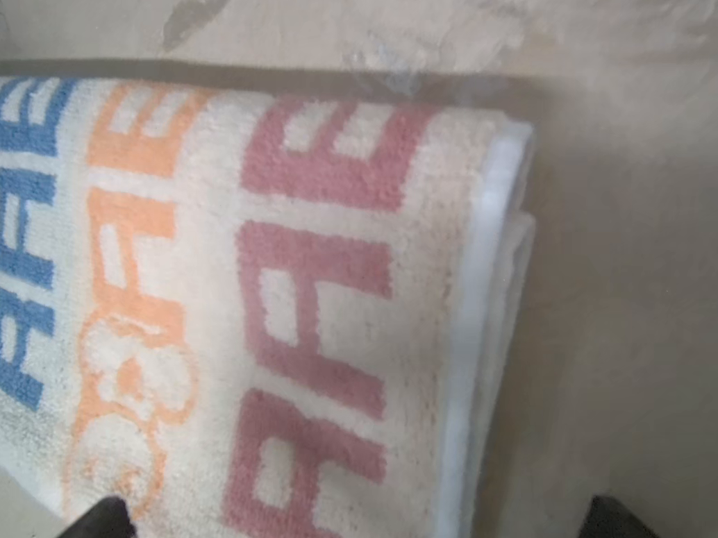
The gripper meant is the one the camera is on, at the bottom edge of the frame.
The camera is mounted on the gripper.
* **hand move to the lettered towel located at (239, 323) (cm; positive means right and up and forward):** [-2.9, 2.0, 4.1]
